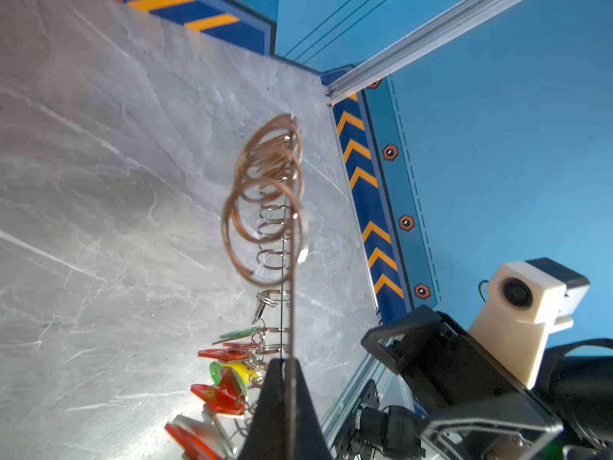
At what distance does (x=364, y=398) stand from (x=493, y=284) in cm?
56.1

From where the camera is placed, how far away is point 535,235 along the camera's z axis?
0.63 m

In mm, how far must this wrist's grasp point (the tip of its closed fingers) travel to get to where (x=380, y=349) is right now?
154

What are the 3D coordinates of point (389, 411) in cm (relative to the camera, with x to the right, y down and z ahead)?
(17.6, 36.5, 58.1)

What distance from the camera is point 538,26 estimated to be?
0.56m

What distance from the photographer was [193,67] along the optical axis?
15.42 inches

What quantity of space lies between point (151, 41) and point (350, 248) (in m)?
0.58

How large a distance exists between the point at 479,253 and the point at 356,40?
575 millimetres

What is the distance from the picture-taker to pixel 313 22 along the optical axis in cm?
48.8

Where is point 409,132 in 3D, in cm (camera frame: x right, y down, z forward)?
(27.6, -25.0, 72.5)

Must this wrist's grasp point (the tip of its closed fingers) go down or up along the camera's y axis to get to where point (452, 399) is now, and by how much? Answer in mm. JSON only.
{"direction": "down", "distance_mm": 82}

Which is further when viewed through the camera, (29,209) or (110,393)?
(110,393)

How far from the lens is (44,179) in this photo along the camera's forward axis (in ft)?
0.77

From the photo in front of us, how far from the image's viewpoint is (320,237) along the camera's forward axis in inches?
23.90

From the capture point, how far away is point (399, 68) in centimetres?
70.8

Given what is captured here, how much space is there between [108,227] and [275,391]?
0.976 feet

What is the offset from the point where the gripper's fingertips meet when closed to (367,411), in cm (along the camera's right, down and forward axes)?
(14.5, 33.7, 51.8)

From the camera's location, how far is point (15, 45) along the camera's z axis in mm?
230

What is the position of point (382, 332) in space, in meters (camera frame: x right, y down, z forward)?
(0.060, 0.078, 0.217)

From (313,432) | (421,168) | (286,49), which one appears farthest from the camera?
(421,168)

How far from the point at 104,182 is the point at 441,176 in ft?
2.40

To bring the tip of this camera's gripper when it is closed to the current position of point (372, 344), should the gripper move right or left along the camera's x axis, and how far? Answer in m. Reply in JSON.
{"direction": "right", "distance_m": 0.062}

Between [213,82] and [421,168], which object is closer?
[213,82]

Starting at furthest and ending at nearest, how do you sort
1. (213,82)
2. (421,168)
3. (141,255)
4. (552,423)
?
1. (421,168)
2. (213,82)
3. (141,255)
4. (552,423)

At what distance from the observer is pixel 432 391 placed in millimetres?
236

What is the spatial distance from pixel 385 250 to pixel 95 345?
748 mm

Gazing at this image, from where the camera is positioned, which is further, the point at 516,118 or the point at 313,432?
the point at 516,118
